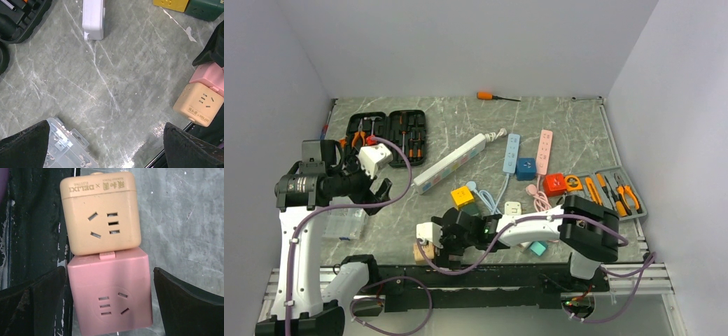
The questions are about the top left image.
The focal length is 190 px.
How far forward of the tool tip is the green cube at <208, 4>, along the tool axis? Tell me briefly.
23.1 centimetres or so.
